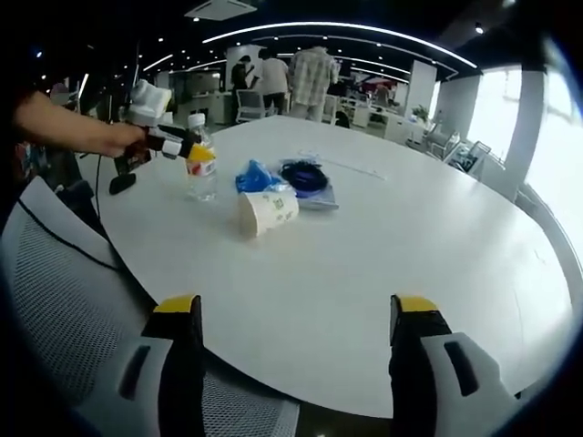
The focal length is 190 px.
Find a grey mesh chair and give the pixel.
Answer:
[64,291]

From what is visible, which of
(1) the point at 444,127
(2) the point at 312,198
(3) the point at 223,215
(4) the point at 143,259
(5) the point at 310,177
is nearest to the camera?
(4) the point at 143,259

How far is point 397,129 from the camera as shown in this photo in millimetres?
2486

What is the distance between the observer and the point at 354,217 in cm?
37.2

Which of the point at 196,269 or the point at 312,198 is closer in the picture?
the point at 196,269

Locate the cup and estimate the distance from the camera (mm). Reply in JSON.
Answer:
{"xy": [268, 211], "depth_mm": 290}

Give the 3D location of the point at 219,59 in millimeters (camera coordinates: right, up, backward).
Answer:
(-2336, 4858, -4177)

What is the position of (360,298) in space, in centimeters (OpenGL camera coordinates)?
(8.9, -11.1, -23.2)

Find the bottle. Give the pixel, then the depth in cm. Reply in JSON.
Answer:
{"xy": [201, 177], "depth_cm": 33.1}

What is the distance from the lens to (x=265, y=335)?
0.186 metres

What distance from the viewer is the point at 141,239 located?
10.60 inches

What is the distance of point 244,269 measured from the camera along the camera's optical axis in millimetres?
256

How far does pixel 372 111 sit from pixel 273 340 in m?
3.317

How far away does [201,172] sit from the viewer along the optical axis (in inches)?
12.73

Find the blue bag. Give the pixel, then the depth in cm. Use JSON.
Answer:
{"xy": [254, 177], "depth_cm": 41.0}

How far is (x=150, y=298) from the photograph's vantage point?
0.192 meters

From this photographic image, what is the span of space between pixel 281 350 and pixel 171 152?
1.064ft

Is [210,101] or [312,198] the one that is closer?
[312,198]

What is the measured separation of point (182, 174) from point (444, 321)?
1.904 feet

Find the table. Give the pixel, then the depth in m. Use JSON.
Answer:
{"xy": [392, 237], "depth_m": 0.331}

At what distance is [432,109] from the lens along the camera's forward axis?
362.5cm

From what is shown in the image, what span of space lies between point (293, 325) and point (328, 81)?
2.325 meters
